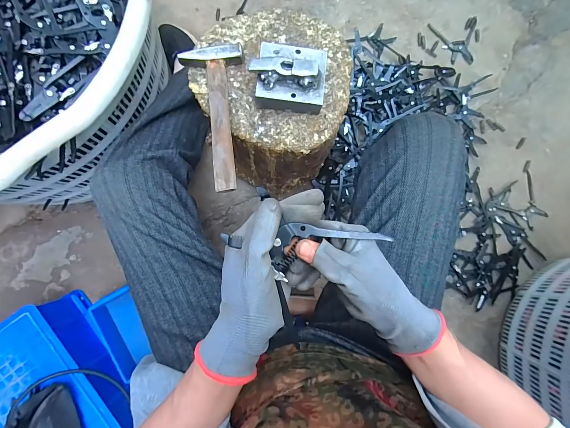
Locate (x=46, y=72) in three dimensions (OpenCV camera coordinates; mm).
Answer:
(-350, -208, 436)

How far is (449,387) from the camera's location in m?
0.274

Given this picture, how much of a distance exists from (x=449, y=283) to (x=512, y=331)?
6.21 inches

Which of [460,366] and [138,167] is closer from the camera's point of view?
[460,366]

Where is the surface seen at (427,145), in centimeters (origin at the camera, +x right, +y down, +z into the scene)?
(17.0, -8.2, 35.3)

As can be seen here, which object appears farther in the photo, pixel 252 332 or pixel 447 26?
pixel 447 26

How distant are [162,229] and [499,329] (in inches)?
31.50

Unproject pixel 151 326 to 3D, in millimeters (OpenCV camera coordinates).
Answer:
(-183, 154, 407)

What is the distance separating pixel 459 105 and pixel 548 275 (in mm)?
454

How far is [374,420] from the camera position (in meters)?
0.232

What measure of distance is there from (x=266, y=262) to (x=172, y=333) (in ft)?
0.780

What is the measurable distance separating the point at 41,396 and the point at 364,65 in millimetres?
939

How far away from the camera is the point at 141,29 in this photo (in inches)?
17.07

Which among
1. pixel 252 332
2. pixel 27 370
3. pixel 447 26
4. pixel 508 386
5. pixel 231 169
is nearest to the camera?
pixel 252 332

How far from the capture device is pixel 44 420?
0.506m

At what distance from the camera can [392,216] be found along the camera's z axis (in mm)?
369

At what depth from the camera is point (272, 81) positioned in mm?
395

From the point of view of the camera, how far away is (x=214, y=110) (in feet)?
1.344

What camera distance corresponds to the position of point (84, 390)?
57.0cm

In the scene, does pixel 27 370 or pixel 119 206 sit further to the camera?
pixel 27 370

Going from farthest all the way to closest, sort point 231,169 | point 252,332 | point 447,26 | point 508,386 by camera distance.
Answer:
1. point 447,26
2. point 231,169
3. point 508,386
4. point 252,332

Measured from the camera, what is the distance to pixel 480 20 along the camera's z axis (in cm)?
81.7

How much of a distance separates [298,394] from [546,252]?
78.8 cm
